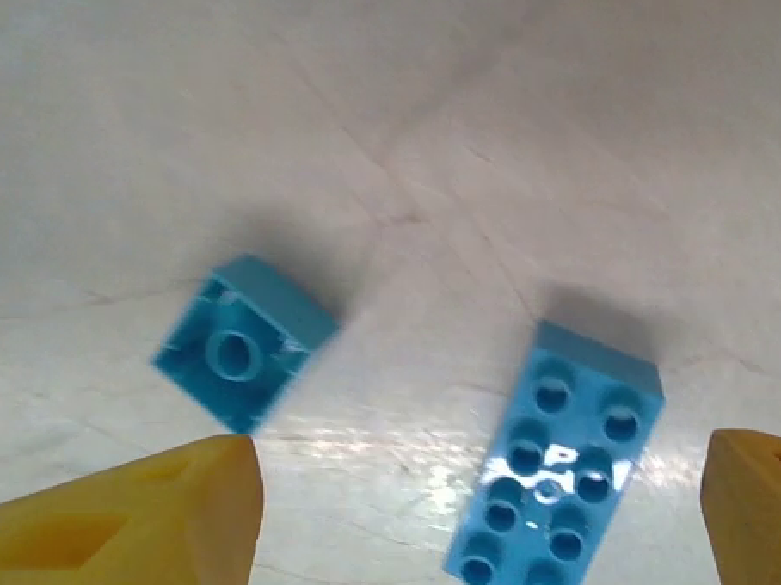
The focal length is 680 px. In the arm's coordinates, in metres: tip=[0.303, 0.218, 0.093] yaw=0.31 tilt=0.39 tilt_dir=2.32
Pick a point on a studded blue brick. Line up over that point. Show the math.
Studded blue brick: pixel (585, 406)
Going straight down, the gripper lands at: (530, 325)
Error right in the picture ≈ 0.013 m
Error up in the picture ≈ -0.014 m
Picture right, in the arm's axes = (cos(yaw), sin(yaw)) = (cos(0.31), sin(0.31)) = (0.952, 0.305)
Picture up, in the arm's axes = (-sin(yaw), cos(yaw)) = (-0.305, 0.952)
Move = error right × picture right + error up × picture up = 0.013 × (0.952, 0.305) + (-0.014) × (-0.305, 0.952) = (0.017, -0.009) m
New position = tip + move = (0.303, 0.218) + (0.017, -0.009) = (0.320, 0.209) m
Distance to move = √(0.017² + (-0.009)²) = 0.019 m
Lined up before the move (within 0.02 m)? 0.019 < 0.02, so yes
